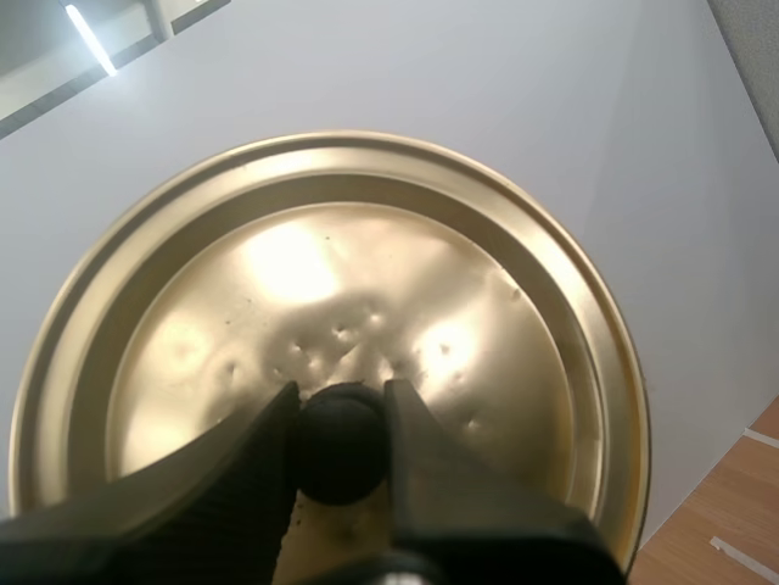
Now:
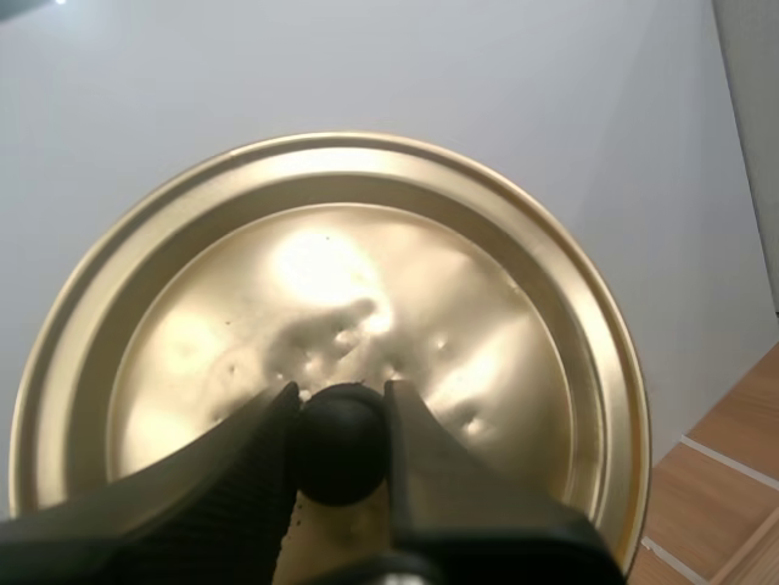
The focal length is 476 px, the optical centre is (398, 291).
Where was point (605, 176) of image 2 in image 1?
[610, 170]
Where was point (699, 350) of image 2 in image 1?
[745, 335]
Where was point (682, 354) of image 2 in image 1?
[725, 340]
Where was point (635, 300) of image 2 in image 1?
[663, 288]
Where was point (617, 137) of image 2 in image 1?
[617, 131]
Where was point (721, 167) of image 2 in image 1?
[736, 147]
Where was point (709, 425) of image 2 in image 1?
[771, 417]
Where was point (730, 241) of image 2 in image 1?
[761, 220]
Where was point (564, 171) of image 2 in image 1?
[566, 170]
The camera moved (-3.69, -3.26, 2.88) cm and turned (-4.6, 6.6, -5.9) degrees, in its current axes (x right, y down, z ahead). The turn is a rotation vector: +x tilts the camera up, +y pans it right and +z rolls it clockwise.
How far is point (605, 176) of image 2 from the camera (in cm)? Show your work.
Same point in image 1: (610, 170)
Lens distortion: small
With the camera's turn undone = (610, 170) rotated by (4.6, -6.6, 5.9) degrees = (564, 154)
Parallax in x = 564 - 605 = -41 px
Pixels from centre = 564 - 398 = 166 px
Depth = (focal length · move right - pixels from centre · move ahead) / parallax = (476 · (-3.69) - 166 · 2.88) / (-41) = (-1756.44 - 478.08) / (-41) = -2234.52 / (-41) = 54.5 cm
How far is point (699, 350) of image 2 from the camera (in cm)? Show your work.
Same point in image 1: (745, 335)
Lens distortion: small
With the camera's turn undone = (745, 335) rotated by (4.6, -6.6, 5.9) degrees = (662, 325)
Parallax in x = 662 - 699 = -37 px
Pixels from centre = 662 - 398 = 264 px
Depth = (focal length · move right - pixels from centre · move ahead) / parallax = (476 · (-3.69) - 264 · 2.88) / (-37) = (-1756.44 - 760.32) / (-37) = -2516.76 / (-37) = 68.0 cm
